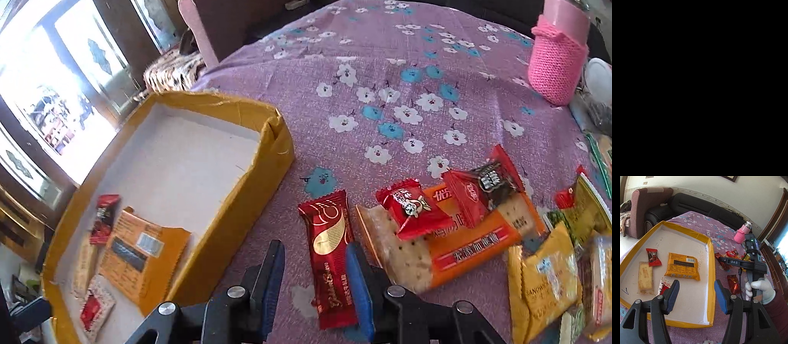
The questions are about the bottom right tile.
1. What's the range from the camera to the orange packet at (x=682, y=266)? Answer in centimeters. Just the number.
20.8
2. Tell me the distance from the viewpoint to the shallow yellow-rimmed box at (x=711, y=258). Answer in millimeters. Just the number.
273
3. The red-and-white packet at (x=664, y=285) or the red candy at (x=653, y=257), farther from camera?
red candy
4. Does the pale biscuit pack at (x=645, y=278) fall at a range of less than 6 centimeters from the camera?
no
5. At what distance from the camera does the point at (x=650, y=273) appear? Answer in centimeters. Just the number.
15.9
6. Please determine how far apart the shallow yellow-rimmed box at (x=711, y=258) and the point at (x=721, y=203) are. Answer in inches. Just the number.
65.7
